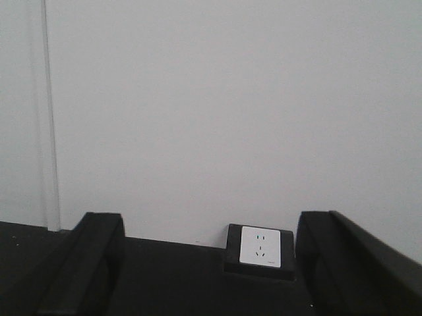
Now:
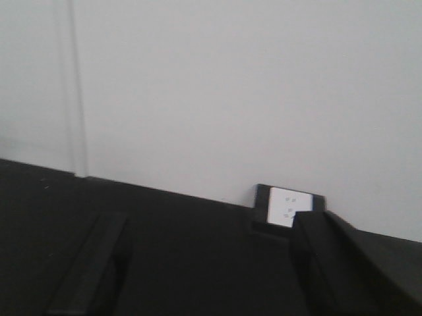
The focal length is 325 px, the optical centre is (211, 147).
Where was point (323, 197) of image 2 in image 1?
[290, 232]
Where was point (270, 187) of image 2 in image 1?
[241, 226]
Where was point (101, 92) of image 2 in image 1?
[73, 145]
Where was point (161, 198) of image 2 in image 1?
[136, 246]
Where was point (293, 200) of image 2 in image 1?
[263, 237]
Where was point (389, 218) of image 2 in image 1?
hidden
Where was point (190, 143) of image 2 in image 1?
[162, 189]
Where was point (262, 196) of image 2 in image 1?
[234, 236]
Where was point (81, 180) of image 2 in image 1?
[54, 234]
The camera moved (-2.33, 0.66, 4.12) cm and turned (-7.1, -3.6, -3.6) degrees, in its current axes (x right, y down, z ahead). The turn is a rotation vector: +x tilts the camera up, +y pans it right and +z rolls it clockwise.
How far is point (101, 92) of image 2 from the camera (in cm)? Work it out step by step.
Same point in image 1: (73, 145)
Lens distortion: small
Without the rotation = (73, 145) rotated by (7.1, 3.6, 3.6) degrees = (97, 97)
Shift in y = 97 - 92 = 5 px, too small to triangulate
Estimated depth ≈ 72.9 cm
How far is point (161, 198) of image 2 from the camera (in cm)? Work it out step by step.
Same point in image 1: (136, 246)
Lens distortion: small
Without the rotation = (136, 246) rotated by (7.1, 3.6, 3.6) degrees = (154, 198)
Shift in x = 154 - 161 = -7 px, too small to triangulate
Estimated depth ≈ 75.5 cm
